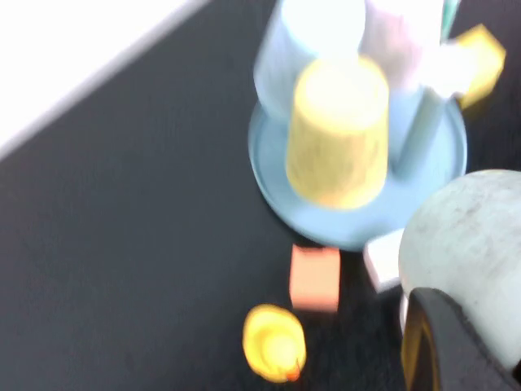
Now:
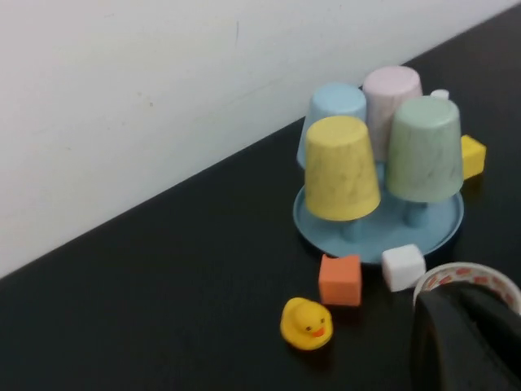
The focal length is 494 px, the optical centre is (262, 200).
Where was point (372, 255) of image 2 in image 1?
[352, 231]
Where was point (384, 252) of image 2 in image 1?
[368, 245]
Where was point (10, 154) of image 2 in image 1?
out of view
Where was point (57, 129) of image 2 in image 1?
out of view
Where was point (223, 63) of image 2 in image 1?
out of view
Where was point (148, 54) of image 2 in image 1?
out of view
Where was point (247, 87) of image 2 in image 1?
out of view
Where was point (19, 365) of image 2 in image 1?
out of view
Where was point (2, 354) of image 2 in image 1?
out of view
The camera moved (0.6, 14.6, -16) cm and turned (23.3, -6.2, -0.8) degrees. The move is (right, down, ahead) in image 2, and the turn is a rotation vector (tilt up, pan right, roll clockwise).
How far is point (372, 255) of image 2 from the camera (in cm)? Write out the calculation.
Same point in image 1: (352, 231)
Lens distortion: small
Corrected for the turn = (352, 231) rotated by (-23.3, 6.2, 0.8) degrees = (422, 457)
Shift in y = 457 - 255 = 202 px
Pixels from centre = 457 - 200 = 257 px
Depth = (focal length * move down - pixels from centre * move ahead) / shift = (494 * 14.6 - 257 * (-16)) / 202 = (7212.4 - (-4112)) / 202 = 11324.4 / 202 = 56.1 cm
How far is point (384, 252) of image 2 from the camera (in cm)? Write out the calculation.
Same point in image 1: (368, 245)
Lens distortion: small
Corrected for the turn = (368, 245) rotated by (-23.3, 6.2, 0.8) degrees = (443, 476)
Shift in y = 476 - 252 = 224 px
Pixels from centre = 476 - 200 = 276 px
Depth = (focal length * move down - pixels from centre * move ahead) / shift = (494 * 14.6 - 276 * (-16)) / 224 = (7212.4 - (-4416)) / 224 = 11628.4 / 224 = 51.9 cm
